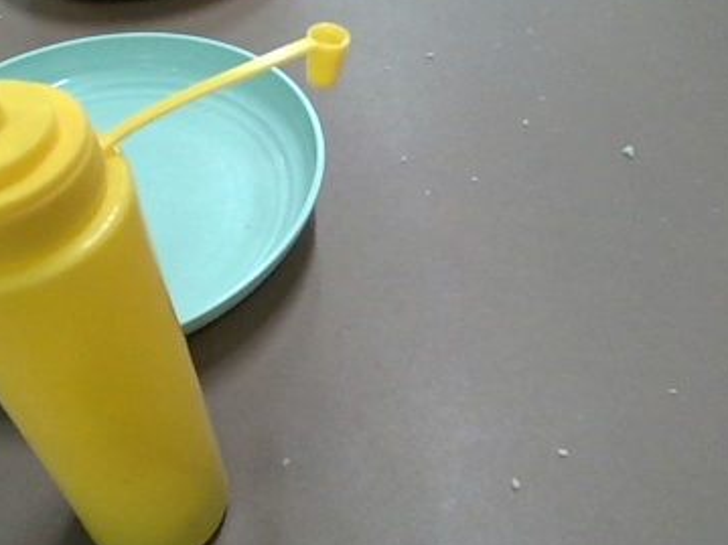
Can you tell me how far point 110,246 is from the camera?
0.141 metres

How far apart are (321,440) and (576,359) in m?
0.095

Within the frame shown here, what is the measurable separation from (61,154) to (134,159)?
224mm

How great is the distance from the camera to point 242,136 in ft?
1.156

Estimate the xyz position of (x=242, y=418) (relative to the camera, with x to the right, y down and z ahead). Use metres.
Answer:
(-0.042, 0.051, 0.268)

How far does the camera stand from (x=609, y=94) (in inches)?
15.25

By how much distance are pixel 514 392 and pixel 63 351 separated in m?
0.172

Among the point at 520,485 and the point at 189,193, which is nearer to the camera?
the point at 520,485

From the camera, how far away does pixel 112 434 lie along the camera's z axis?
0.567 feet

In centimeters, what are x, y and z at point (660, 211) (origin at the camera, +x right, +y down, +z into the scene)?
(11.8, -2.4, 33.6)

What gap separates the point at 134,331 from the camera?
6.21 inches

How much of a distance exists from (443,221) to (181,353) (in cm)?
16.8

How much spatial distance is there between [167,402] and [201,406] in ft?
0.087

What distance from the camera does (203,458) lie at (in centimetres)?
21.3

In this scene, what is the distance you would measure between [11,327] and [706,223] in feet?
0.919

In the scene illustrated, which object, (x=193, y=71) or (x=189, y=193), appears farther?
(x=193, y=71)

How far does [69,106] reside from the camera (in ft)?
0.458

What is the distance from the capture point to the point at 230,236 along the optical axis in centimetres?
31.3

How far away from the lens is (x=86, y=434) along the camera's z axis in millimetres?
169

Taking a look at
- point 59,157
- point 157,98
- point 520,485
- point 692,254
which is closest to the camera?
point 59,157

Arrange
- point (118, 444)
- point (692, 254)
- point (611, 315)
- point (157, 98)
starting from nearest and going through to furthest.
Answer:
1. point (118, 444)
2. point (611, 315)
3. point (692, 254)
4. point (157, 98)

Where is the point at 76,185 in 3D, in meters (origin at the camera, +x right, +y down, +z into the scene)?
(-0.050, -0.015, 0.132)

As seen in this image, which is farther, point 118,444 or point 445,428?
point 445,428
